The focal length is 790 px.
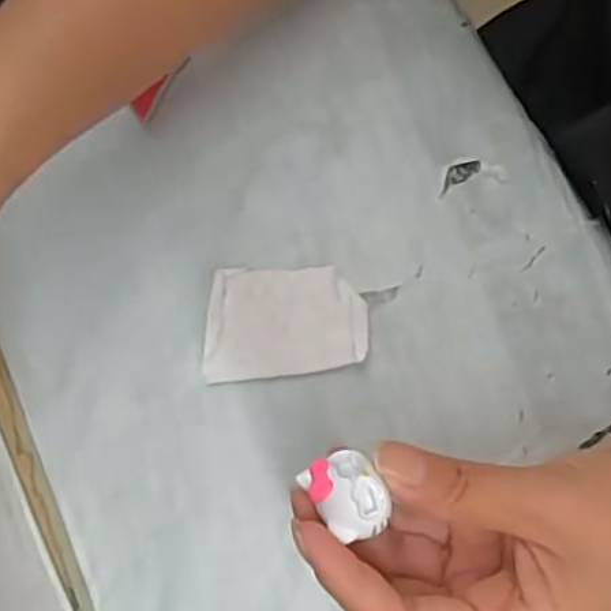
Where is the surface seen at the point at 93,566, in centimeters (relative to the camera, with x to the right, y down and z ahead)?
(-8.1, 10.0, 30.6)

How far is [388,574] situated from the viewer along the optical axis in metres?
0.246

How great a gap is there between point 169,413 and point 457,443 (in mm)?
113

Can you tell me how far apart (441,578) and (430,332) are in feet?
0.327

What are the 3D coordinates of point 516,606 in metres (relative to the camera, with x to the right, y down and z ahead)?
(0.058, 0.082, 0.215)

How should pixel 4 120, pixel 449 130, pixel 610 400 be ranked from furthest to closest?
pixel 449 130, pixel 610 400, pixel 4 120

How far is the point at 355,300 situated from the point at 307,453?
6.2 cm

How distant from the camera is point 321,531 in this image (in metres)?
0.218

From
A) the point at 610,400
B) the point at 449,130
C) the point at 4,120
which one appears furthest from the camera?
the point at 449,130

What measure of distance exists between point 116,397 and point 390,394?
0.358 feet

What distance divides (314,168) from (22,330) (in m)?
0.136

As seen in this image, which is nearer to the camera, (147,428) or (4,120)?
(4,120)

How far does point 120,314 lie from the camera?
324mm

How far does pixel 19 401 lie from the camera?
316 mm

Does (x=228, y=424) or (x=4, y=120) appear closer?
(x=4, y=120)

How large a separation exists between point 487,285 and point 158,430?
5.62 inches

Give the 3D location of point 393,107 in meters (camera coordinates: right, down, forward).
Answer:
(0.038, -0.084, 0.337)

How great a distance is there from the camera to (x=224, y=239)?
1.073ft

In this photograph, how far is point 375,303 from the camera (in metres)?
0.315

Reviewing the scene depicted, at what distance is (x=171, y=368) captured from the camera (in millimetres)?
320

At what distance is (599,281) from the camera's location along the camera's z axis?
0.314 metres

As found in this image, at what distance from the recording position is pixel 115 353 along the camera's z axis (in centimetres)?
32.2

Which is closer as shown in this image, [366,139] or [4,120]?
[4,120]
